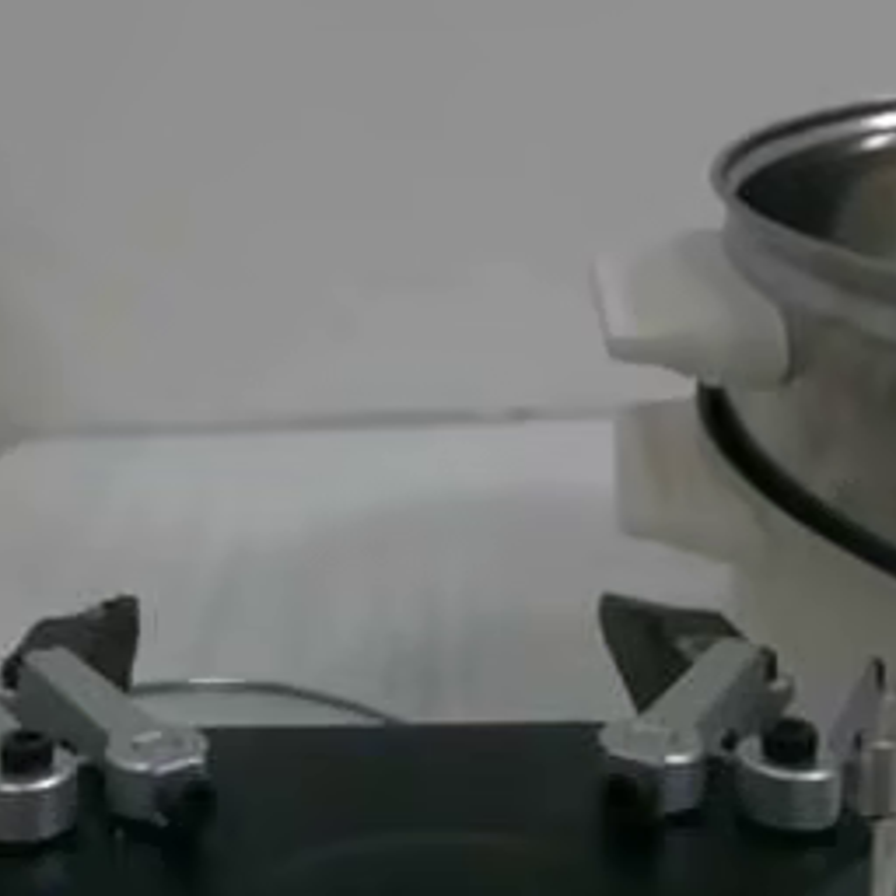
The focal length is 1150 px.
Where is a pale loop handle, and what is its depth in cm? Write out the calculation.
Position in the image: (687, 316)
Opposite edges: (600, 309), (778, 309)
Span in pixels = 778 - 600 = 178 px
Physical span ≈ 4.7 cm
Depth = focal length * physical span / span in pixels = 1150 * 4.7 / 178 = 30.4 cm
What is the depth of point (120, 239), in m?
0.703
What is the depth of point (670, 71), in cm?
63.3
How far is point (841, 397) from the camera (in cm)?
27.3
